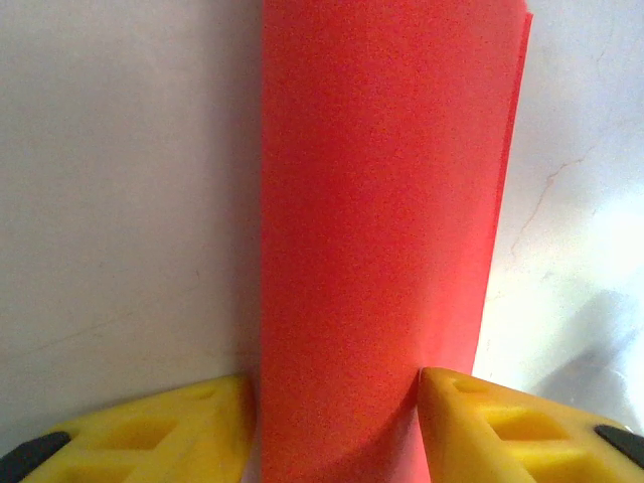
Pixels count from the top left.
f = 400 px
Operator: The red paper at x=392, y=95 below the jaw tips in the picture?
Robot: no
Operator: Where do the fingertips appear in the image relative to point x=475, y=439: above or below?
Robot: above
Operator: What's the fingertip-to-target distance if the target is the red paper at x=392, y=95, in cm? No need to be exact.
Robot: 7 centimeters
